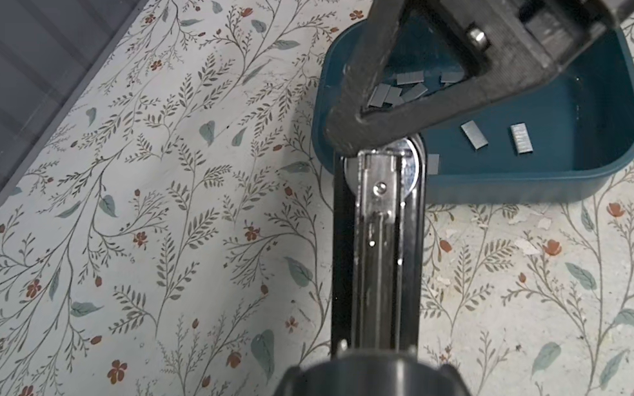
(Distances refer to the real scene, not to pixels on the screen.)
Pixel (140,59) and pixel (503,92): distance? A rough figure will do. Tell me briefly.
roughly 21 inches

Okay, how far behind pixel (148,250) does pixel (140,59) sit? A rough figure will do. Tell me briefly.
That's about 5 inches.

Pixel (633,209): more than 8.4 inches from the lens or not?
Yep

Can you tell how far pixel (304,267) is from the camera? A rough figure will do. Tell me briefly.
I'd say 15 inches.

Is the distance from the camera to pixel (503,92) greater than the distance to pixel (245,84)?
Nope

